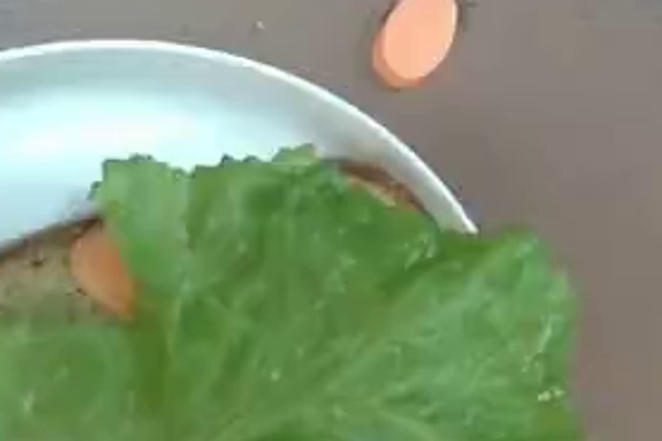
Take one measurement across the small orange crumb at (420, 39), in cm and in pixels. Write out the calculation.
Physical span ~ 1.7 cm
Endpoints: (388, 18), (446, 56)
Span in pixels = sqrt((446 - 388)**2 + (56 - 18)**2) = 69 px
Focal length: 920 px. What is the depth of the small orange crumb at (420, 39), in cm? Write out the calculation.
Distance = focal length * physical span / span in pixels = 920 * 1.7 / 69 = 22.7 cm
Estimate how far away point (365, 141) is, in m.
0.21
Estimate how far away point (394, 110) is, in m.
0.23
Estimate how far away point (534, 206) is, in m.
0.25
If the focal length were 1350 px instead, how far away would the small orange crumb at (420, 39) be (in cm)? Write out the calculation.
Distance = focal length * physical span / span in pixels = 1350 * 1.7 / 69 = 33.3 cm
